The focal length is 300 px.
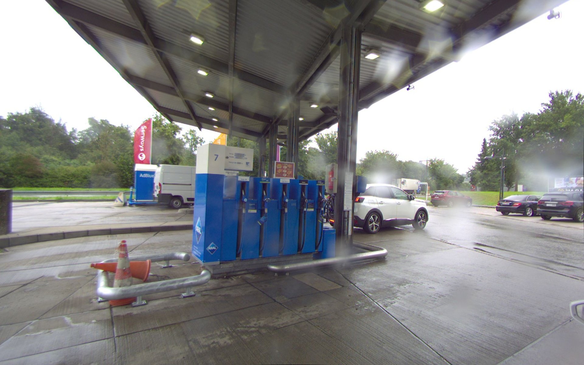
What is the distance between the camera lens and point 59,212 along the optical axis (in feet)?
42.7

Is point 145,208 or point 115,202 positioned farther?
point 115,202

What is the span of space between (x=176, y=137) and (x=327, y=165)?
40098mm

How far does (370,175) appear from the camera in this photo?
74.7m

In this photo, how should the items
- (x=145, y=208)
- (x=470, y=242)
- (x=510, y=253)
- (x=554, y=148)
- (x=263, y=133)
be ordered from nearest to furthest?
(x=510, y=253)
(x=470, y=242)
(x=145, y=208)
(x=263, y=133)
(x=554, y=148)

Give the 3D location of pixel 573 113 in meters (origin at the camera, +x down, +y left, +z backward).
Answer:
(-9.29, -38.07, -40.89)

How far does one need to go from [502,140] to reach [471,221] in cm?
4314

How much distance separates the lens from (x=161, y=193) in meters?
16.7

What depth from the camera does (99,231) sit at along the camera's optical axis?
26.8ft

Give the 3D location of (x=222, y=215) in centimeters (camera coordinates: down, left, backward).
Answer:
(47, 113, -475)

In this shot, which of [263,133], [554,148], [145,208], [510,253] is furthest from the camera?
[554,148]

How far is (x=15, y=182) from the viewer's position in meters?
33.3

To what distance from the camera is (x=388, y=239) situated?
32.5 feet

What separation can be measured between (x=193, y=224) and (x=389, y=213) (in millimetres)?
7104

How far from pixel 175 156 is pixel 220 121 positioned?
925 inches

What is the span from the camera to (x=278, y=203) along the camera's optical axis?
17.2 ft

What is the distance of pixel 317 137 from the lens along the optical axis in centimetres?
6460

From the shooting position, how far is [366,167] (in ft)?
248

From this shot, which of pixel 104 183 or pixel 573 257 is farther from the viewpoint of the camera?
pixel 104 183

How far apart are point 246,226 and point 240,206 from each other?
1.21ft

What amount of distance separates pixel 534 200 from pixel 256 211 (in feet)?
63.0

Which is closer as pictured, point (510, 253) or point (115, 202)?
point (510, 253)

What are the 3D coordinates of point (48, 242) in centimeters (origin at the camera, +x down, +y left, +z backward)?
(128, 565, -688)
